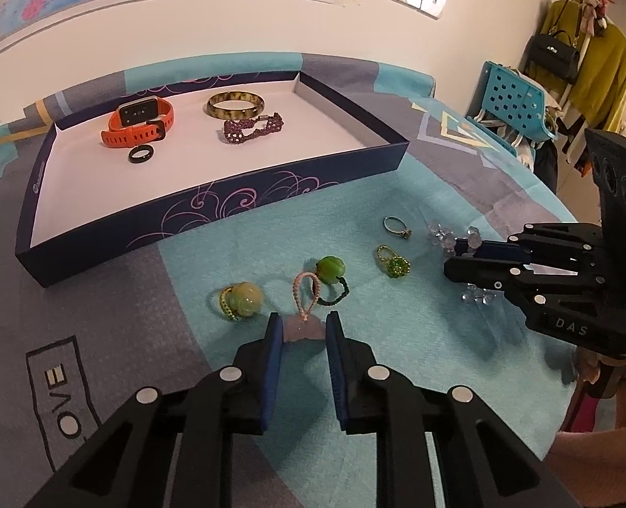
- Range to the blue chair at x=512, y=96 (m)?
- 0.571 m
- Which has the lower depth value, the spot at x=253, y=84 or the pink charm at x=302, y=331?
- the pink charm at x=302, y=331
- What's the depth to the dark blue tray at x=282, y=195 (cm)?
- 18.0 cm
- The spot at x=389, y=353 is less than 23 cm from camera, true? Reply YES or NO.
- YES
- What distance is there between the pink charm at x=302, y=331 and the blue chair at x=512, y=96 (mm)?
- 911 mm
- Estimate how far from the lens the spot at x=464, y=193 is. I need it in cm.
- 24.6 cm
